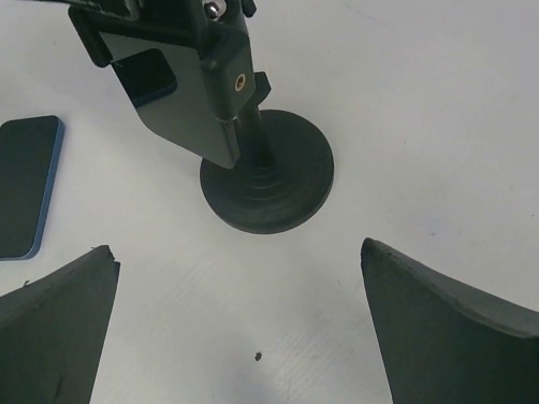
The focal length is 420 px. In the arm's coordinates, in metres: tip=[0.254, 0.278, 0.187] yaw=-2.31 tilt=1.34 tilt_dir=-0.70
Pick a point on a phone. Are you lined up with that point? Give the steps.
Phone: pixel (11, 214)
Where the gripper would land if it went straight down: (285, 330)
Gap right in the image ≈ -0.244 m
Gap up in the image ≈ 0.107 m
Image right, in the arm's axes = (cos(yaw), sin(yaw)) = (cos(-2.31), sin(-2.31)) = (-0.674, -0.739)
Image up, in the arm's axes = (-sin(yaw), cos(yaw)) = (0.739, -0.674)
Move = gap right × image right + gap up × image up = -0.244 × (-0.674, -0.739) + 0.107 × (0.739, -0.674) = (0.244, 0.108) m
Goal = tip + move = (0.254, 0.278) + (0.244, 0.108) = (0.498, 0.386) m
Distance to move = √(0.244² + 0.108²) = 0.267 m
Lined up (within 0.02 m)? 0.267 ≥ 0.02, so no
